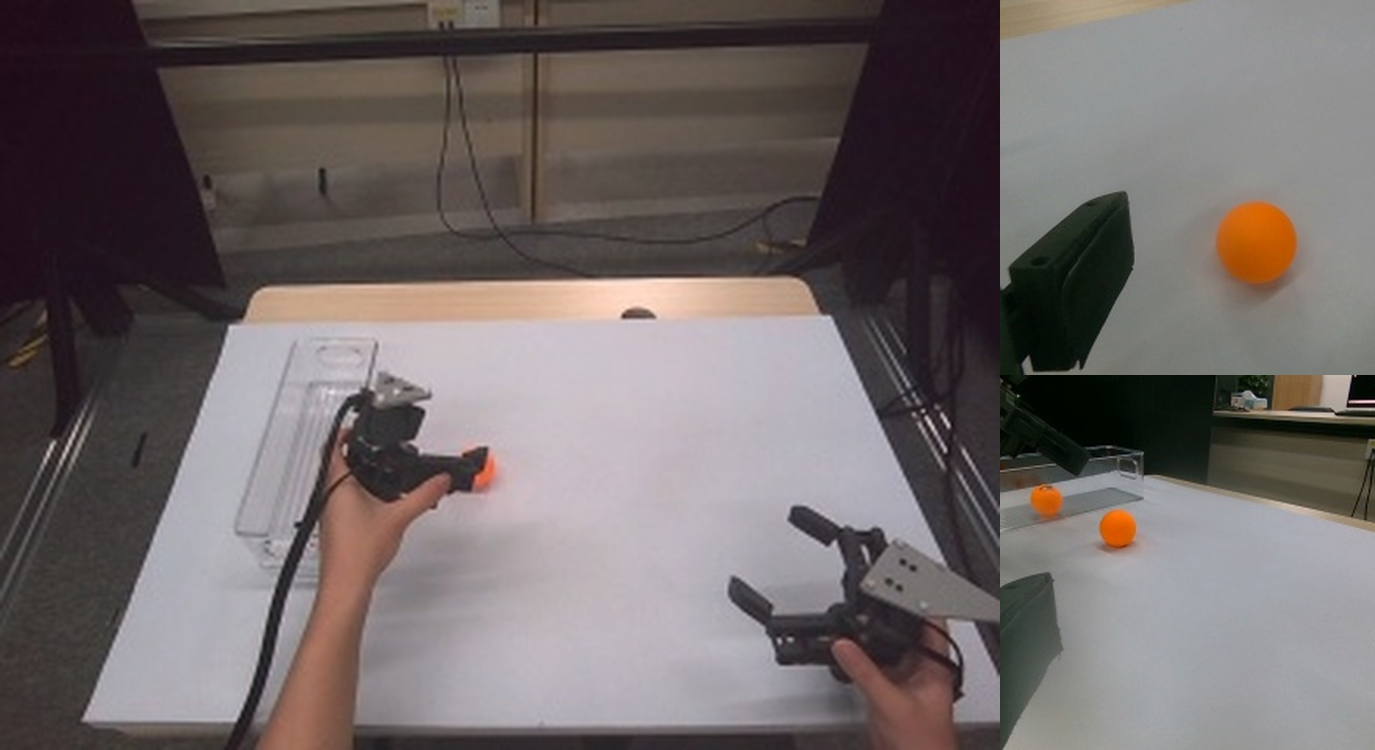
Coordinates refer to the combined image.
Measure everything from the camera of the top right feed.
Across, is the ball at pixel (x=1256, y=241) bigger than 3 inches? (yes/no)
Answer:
No.
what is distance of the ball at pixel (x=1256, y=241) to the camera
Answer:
The ball at pixel (x=1256, y=241) sits about 15.6 centimeters away.
